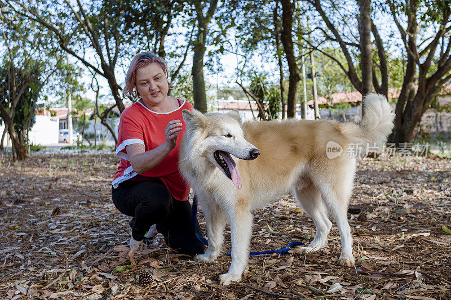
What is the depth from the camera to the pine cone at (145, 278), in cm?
266.6
